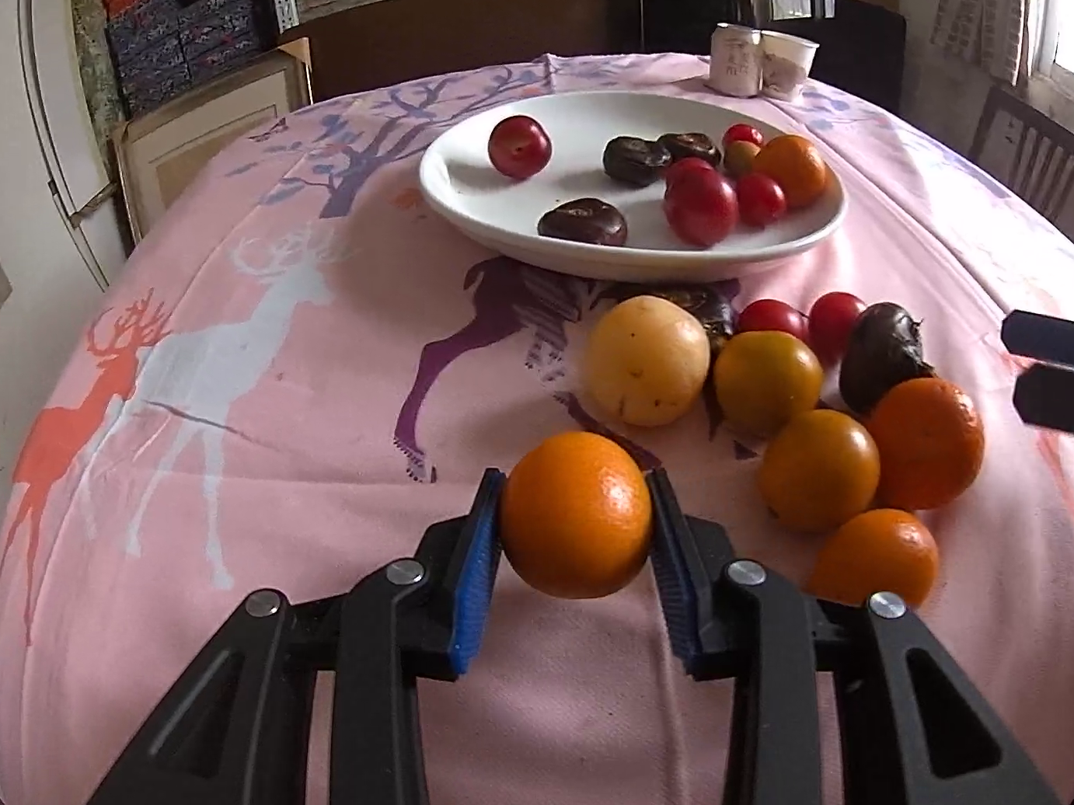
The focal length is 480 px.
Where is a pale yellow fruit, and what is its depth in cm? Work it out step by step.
Position in the image: (647, 357)
Edges: (621, 419), (671, 303)
Span in the image = sqrt((671 - 621)**2 + (419 - 303)**2) = 126 px
Physical span ~ 4.1 cm
Distance = focal length * physical span / span in the image = 480 * 4.1 / 126 = 15.6 cm
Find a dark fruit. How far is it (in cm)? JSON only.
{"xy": [517, 146], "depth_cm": 27.0}
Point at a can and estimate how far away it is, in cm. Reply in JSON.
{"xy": [734, 45], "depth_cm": 44.6}
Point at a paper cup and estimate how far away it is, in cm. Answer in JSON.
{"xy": [785, 55], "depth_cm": 44.5}
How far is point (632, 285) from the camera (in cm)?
20.9
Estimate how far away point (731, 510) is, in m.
0.14
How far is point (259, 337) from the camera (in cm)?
20.4
